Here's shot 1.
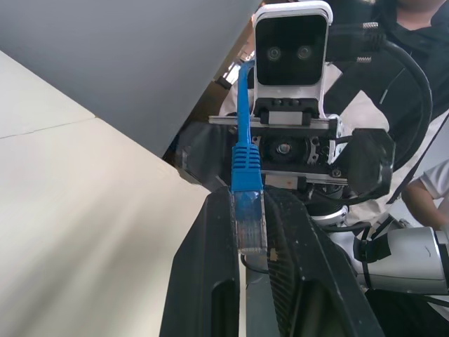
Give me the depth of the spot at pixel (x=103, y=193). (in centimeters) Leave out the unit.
39.7
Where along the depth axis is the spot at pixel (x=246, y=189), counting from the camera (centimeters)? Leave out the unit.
9.6
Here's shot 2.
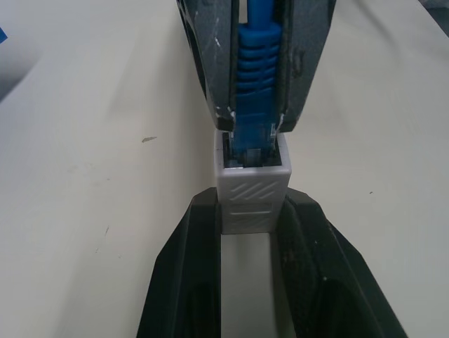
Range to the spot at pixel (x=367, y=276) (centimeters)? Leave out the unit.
6.0
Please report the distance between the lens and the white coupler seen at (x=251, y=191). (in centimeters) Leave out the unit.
7.6
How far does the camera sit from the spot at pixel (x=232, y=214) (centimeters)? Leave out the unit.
8.5
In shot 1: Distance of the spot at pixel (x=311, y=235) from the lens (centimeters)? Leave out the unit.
6.8
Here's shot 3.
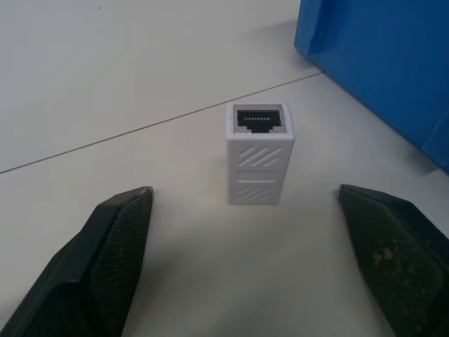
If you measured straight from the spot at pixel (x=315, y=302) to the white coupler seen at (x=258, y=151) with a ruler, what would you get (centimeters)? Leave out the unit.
5.1
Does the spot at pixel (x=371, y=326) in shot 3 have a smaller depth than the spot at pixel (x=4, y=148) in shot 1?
Yes
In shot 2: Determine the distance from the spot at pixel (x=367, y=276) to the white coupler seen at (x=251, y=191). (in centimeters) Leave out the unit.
3.4
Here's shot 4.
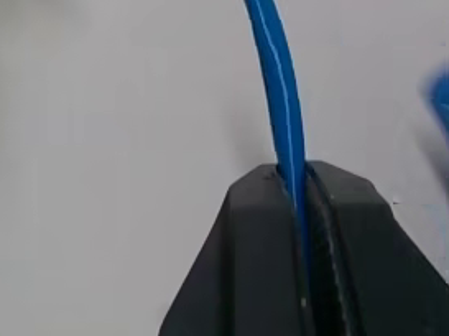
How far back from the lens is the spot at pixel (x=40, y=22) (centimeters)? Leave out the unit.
26.0
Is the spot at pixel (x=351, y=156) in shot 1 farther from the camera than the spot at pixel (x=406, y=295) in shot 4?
Yes
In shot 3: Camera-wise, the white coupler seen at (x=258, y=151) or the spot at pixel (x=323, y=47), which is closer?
white coupler seen at (x=258, y=151)
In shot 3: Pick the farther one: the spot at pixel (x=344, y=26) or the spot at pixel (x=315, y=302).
spot at pixel (x=344, y=26)
